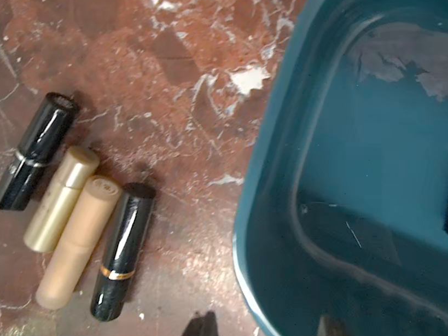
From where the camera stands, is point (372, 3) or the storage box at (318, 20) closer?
The storage box at (318, 20)
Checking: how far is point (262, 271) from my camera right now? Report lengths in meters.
About 0.163 m
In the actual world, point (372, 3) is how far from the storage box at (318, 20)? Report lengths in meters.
About 0.051 m
